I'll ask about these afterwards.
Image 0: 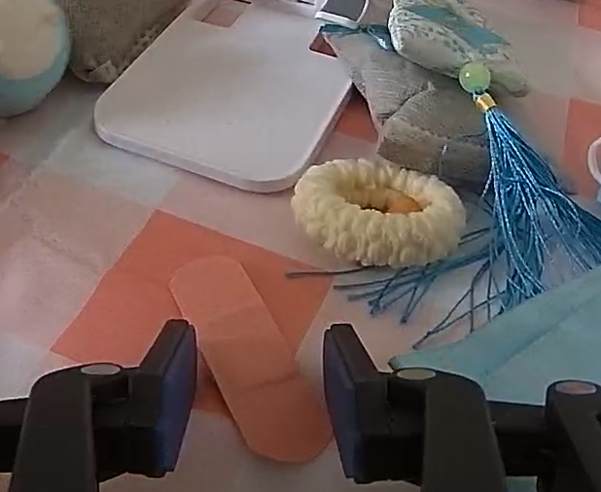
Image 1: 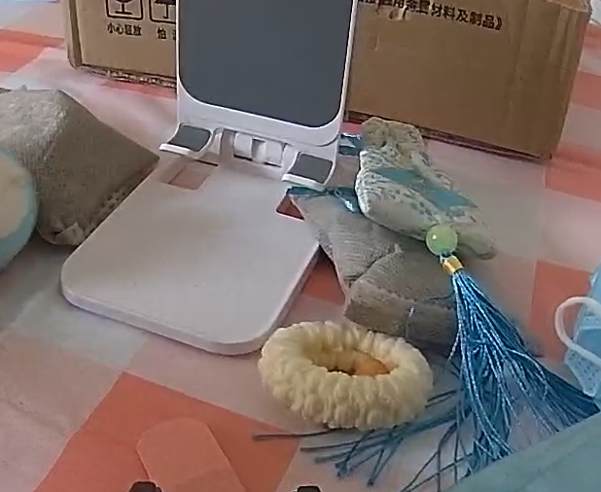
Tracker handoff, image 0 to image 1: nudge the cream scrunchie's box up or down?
down
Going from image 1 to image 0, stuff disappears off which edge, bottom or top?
top
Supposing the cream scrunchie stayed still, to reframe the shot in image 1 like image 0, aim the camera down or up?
down
